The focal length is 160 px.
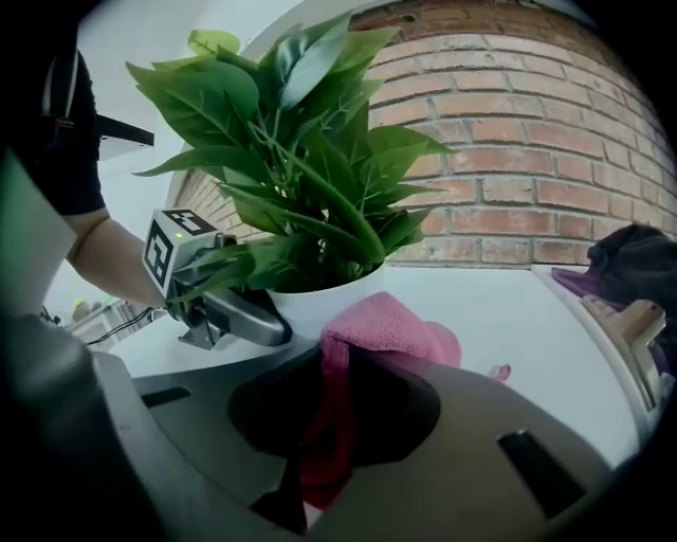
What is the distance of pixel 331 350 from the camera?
0.088 meters

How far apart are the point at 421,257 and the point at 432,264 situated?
2.8cm

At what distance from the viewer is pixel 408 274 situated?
327mm

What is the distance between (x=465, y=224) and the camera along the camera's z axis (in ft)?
0.864

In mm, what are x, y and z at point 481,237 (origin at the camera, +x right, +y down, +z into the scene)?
(288, -64, 254)

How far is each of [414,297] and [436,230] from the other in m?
0.163

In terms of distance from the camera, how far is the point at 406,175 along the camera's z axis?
11.34 inches

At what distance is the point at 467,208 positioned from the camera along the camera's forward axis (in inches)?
9.89

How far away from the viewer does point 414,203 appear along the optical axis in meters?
0.302

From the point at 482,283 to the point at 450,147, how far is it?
10.30 inches

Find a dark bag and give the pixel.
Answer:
(632,260)

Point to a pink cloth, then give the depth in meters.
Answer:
(384, 330), 0.085 meters

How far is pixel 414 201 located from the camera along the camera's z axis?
30.1 centimetres

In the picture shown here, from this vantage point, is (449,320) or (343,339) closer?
(343,339)

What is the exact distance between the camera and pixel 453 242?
0.946 feet

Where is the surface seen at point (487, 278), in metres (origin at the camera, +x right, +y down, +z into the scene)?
(0.277, 0.017, 0.234)

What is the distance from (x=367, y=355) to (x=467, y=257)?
1.094 ft
